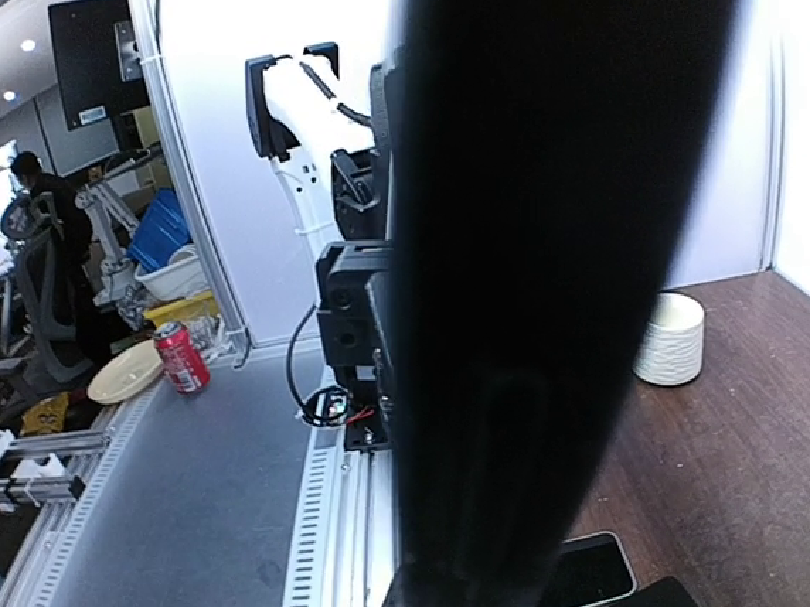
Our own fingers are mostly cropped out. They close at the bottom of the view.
Estimate how far from the lens the black phone seen at x=594, y=576 is. In centimetres, please. Answer: I'd estimate 37.1 centimeters.
Need the left-right offset of the black phone seen at x=594, y=576 wrt the fingertips. In centimetres, please. Answer: Estimate: 11.7 centimeters to the right.
